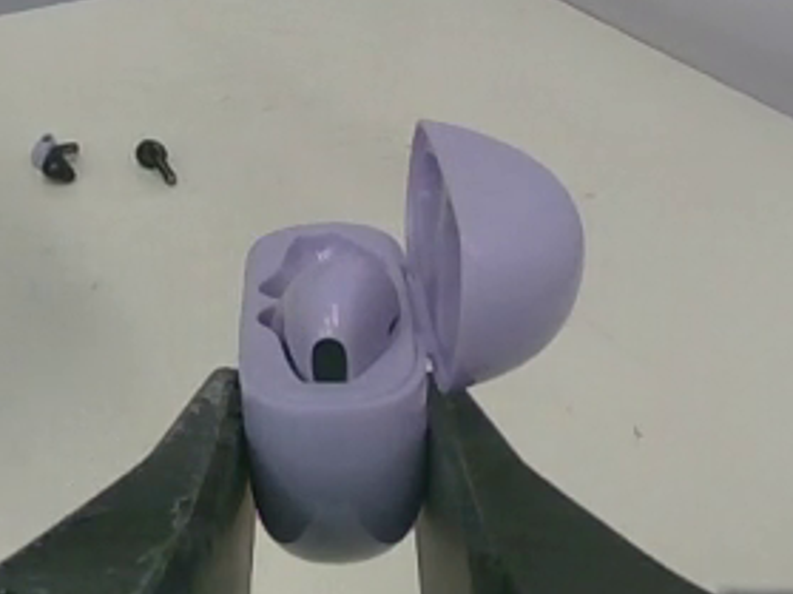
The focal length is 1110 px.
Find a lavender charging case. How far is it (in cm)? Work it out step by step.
Pixel: (356, 316)
Endpoints: (253, 490), (511, 148)
Size in the image = √((511 - 253)² + (490 - 148)²) = 428 px
Real size ≈ 4.7 cm
Distance = focal length × real size / size in the image = 1110 × 4.7 / 428 = 12.2 cm
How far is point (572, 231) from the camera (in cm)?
12.1
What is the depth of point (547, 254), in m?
0.117
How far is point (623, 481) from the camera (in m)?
0.411
